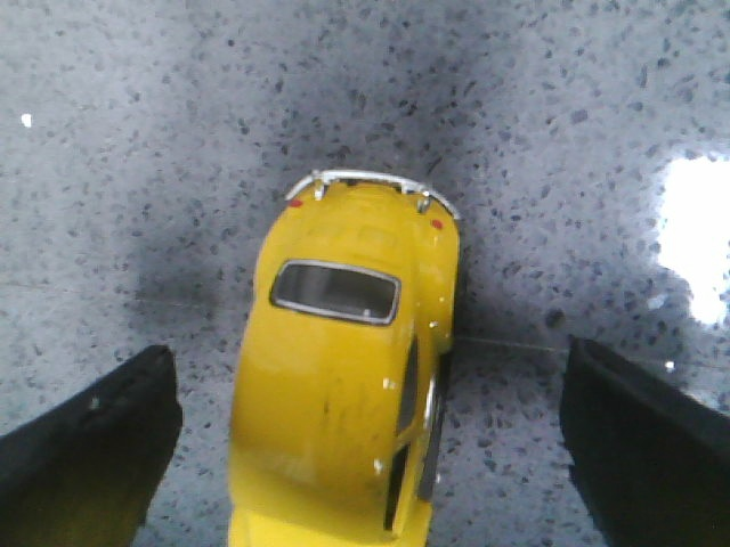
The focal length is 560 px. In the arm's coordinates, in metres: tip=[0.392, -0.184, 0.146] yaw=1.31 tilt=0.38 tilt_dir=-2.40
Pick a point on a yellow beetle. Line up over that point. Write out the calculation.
Yellow beetle: at (342, 388)
Where the gripper would land: (363, 410)
Gap right in the image ≈ 0.001 m
Gap up in the image ≈ 0.012 m
Image right, in the arm's axes = (cos(yaw), sin(yaw)) = (cos(1.31), sin(1.31)) = (0.258, 0.966)
Image up, in the arm's axes = (-sin(yaw), cos(yaw)) = (-0.966, 0.258)
Move = gap right · image right + gap up · image up = 0.001 · (0.258, 0.966) + 0.012 · (-0.966, 0.258) = (-0.011, 0.004) m
New position = tip + move = (0.392, -0.184) + (-0.011, 0.004) = (0.381, -0.180) m
Length of the move = √((-0.011)² + 0.004²) = 0.012 m
Lined up already (within 0.02 m)? 0.012 < 0.02, so yes
